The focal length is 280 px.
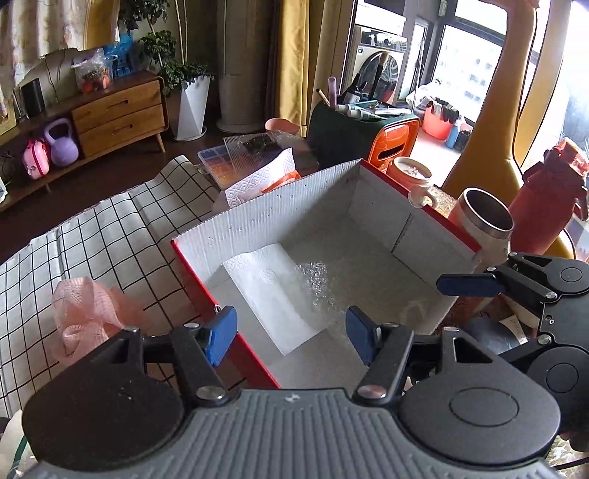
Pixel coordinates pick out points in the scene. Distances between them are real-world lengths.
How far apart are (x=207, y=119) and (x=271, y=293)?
168.9cm

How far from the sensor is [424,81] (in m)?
2.109

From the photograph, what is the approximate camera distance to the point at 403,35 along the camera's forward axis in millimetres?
1515

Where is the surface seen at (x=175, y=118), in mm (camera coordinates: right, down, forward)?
(-669, -725, 1360)

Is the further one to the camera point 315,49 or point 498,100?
point 315,49

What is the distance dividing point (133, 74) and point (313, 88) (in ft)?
3.455

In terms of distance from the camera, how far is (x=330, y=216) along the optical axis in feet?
1.294

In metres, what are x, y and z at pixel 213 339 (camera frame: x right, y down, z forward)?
(-0.030, 0.036, 0.098)

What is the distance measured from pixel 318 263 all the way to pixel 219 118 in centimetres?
160.9

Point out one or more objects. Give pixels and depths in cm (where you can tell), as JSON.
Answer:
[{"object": "white embossed paper towel sheet", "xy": [274, 294], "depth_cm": 29.8}, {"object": "crumpled pink mesh cloth", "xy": [86, 313]}, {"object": "black-and-white checked tablecloth", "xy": [110, 228], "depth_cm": 37.0}]

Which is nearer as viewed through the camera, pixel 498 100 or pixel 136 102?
pixel 498 100

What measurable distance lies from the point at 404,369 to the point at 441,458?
3.3cm

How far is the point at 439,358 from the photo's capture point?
0.230ft

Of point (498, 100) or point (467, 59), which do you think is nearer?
point (498, 100)

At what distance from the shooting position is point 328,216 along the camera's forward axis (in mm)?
392

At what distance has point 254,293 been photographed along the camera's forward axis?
0.964 feet

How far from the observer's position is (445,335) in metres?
0.081

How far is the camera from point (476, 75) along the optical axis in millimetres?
1735
